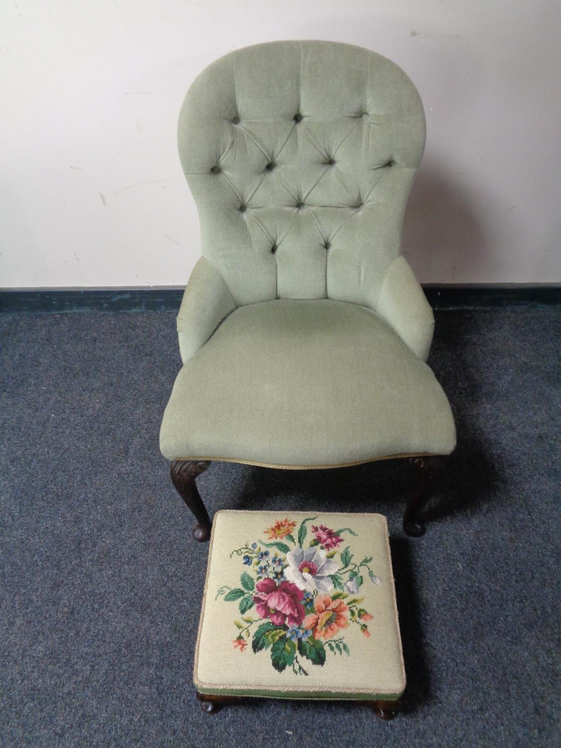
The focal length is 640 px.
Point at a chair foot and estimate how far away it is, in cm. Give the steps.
Location: (191, 493)
Edge pixels: (183, 460), (204, 541)
Apparent size = sqrt((204 - 183)^2 + (541 - 460)^2) = 84 px
Actual size: about 16.4 cm
Depth = focal length * actual size / apparent size = 640 * 16.4 / 84 = 125.0 cm
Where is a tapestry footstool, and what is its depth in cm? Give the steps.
Location: (300, 610)
Edge pixels: (206, 582), (400, 642)
Apparent size = sqrt((400 - 206)^2 + (642 - 582)^2) = 203 px
Actual size: about 34.5 cm
Depth = focal length * actual size / apparent size = 640 * 34.5 / 203 = 108.8 cm
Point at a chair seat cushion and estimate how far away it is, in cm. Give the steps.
Location: (306, 391)
Edge pixels: (171, 393), (441, 389)
Apparent size = sqrt((441 - 171)^2 + (393 - 389)^2) = 270 px
Actual size: about 50.8 cm
Depth = focal length * actual size / apparent size = 640 * 50.8 / 270 = 120.4 cm
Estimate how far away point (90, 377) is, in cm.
178.0
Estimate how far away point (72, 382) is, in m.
1.766
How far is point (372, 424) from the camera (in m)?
1.176
